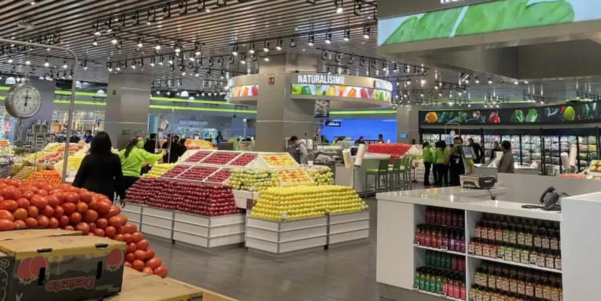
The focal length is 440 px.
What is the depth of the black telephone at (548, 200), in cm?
357.8
